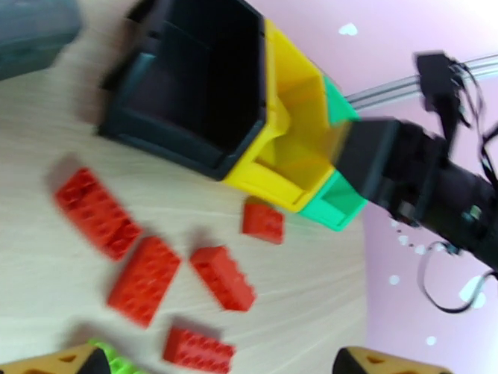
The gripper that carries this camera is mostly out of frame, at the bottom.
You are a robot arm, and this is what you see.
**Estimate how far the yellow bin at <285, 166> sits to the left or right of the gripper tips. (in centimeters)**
right: 7.9

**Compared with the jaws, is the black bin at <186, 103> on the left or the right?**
left

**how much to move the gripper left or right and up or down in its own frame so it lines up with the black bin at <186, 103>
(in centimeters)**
left: 3.2, up: 4.4

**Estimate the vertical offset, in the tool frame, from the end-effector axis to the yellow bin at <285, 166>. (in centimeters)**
down: 3.6

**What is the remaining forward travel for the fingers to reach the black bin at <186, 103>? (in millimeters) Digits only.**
247

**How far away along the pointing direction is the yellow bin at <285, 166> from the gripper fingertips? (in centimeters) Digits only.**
29.0

